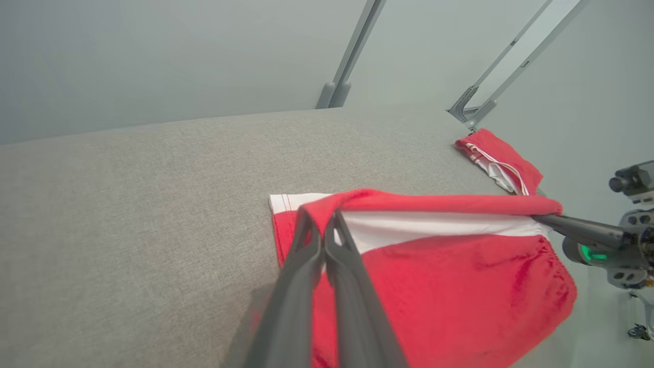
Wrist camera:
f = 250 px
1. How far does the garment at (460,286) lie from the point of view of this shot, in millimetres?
Its depth is about 239 millimetres.
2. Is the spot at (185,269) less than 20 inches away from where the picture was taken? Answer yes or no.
yes
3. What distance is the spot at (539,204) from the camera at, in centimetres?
Around 26.4 centimetres.
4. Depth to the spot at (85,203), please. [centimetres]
18.8 centimetres or so.
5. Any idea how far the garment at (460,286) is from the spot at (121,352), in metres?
Estimated: 0.267 metres.
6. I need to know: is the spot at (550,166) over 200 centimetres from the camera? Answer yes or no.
no
